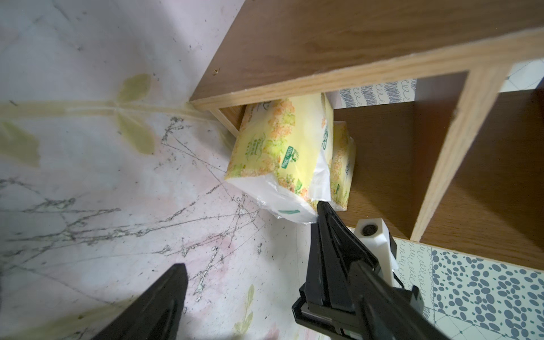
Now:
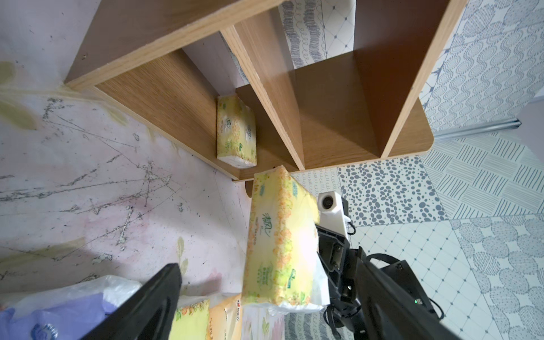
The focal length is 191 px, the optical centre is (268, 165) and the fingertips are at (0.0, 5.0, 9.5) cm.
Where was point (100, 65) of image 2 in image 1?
[235, 89]
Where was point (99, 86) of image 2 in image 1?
[222, 109]
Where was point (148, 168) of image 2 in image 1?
[241, 201]
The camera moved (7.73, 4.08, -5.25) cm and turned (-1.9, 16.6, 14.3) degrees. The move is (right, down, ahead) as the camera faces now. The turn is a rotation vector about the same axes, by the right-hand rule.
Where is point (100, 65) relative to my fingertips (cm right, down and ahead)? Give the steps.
Match in image 1: (235, 89)
Lens distortion: small
With the camera's turn undone = (235, 89) rotated by (1.9, -16.6, -14.3) degrees = (151, 92)
Shift in x = 151 - 100 = 51 px
Pixels from centre = 151 - 268 = -117 px
Depth = (focal length * move right - pixels from centre * move ahead) / shift = (191 * 7.73 - (-117) * (-5.25)) / 51 = (1476.43 - 614.25) / 51 = 862.18 / 51 = 16.9 cm
Right of the camera: about -14.9 cm
Down from the camera: about -8.3 cm
Offset = (right, down, depth) - fingertips = (-14.9, -8.3, 16.9) - (0.0, 5.0, 9.5) = (-14.9, -13.3, 7.4) cm
Between the fingers? no
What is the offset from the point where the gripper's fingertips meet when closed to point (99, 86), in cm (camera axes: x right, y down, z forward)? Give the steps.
Match in image 1: (222, 109)
Lens distortion: small
With the camera's turn undone = (222, 109) rotated by (1.9, -16.6, -14.3) degrees = (141, 117)
Shift in x = 141 - 99 = 42 px
Pixels from centre = 141 - 268 = -127 px
Depth = (focal length * move right - pixels from centre * move ahead) / shift = (191 * 7.73 - (-127) * (-5.25)) / 42 = (1476.43 - 666.75) / 42 = 809.68 / 42 = 19.3 cm
Right of the camera: about -17.1 cm
Down from the camera: about -7.6 cm
Offset = (right, down, depth) - fingertips = (-17.1, -7.6, 19.3) - (0.0, 5.0, 9.5) = (-17.1, -12.6, 9.8) cm
Between the fingers? no
